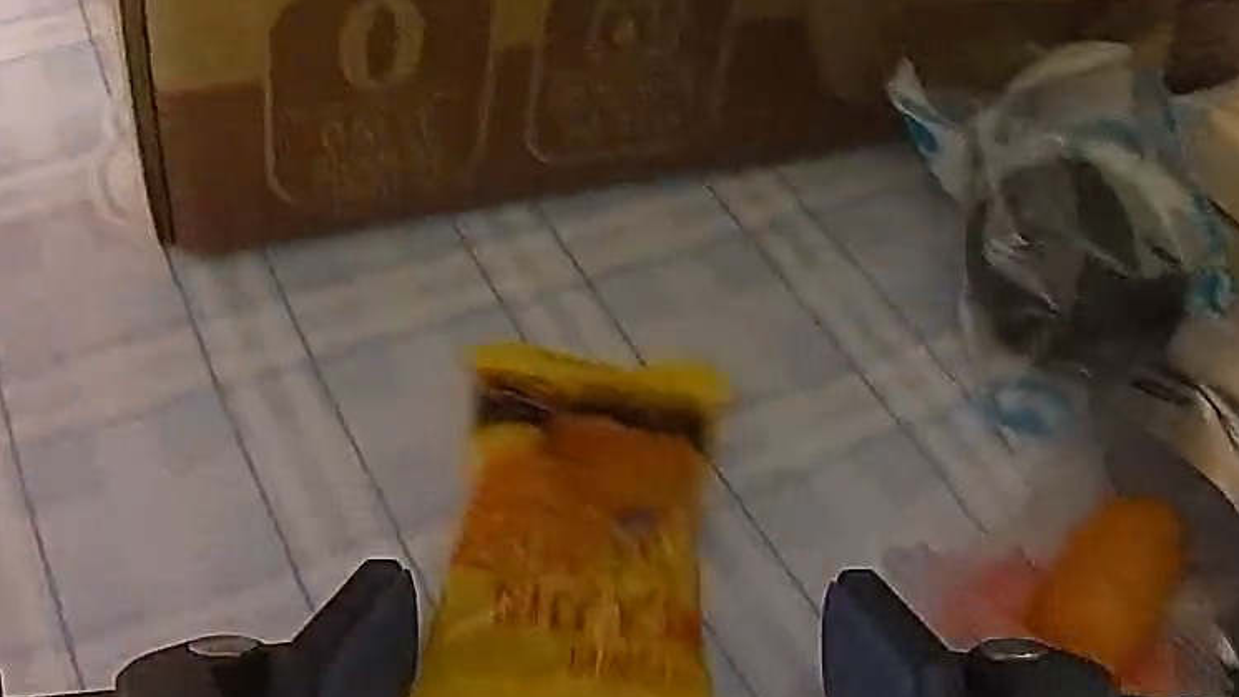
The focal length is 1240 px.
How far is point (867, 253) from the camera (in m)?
0.238
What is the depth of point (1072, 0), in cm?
24.2
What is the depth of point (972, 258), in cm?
22.8
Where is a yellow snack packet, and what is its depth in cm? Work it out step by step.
Location: (580, 556)
Edge pixels: (454, 540), (702, 550)
Size in pixels = sqrt((702 - 454)^2 + (550 - 540)^2) = 248 px
True size: about 3.7 cm
Distance from the camera = focal length * true size / size in pixels = 1240 * 3.7 / 248 = 18.5 cm
